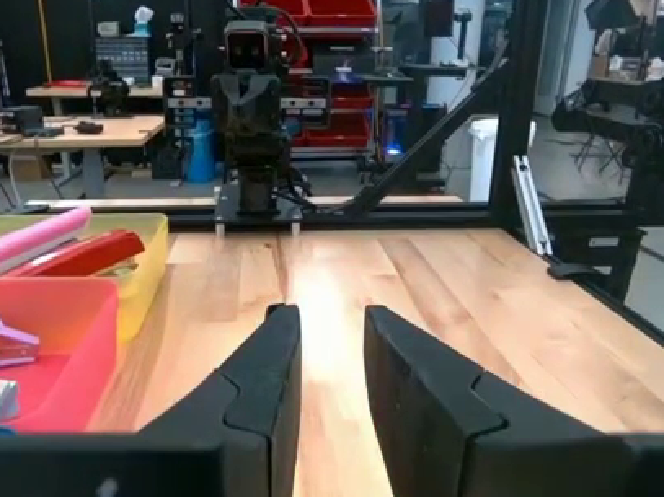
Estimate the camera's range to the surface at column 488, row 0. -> about 4.355 m
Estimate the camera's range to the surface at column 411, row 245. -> about 0.725 m
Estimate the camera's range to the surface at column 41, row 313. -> about 0.423 m
